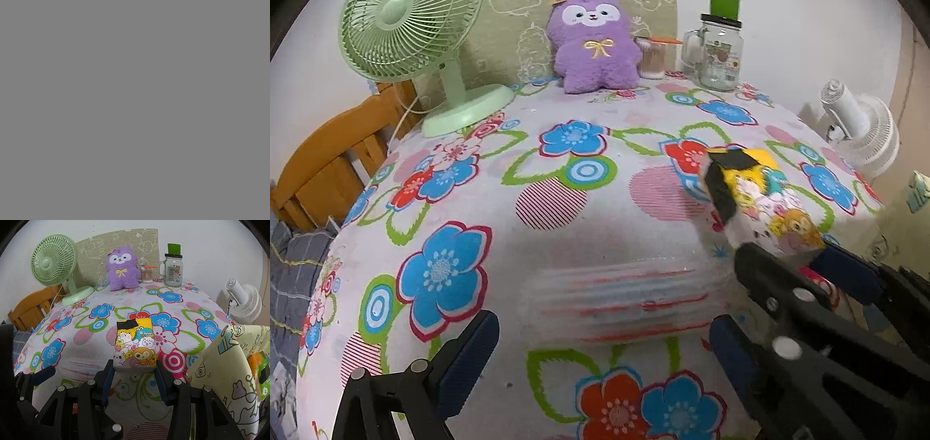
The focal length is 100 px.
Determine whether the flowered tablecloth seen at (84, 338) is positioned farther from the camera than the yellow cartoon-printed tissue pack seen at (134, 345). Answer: yes
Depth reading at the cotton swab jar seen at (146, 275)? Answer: 39.5 centimeters
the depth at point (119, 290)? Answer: 38.3 centimeters
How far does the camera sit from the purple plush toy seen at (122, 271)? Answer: 33.8 centimeters
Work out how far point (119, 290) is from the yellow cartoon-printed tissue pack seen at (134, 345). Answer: 33.1 centimeters
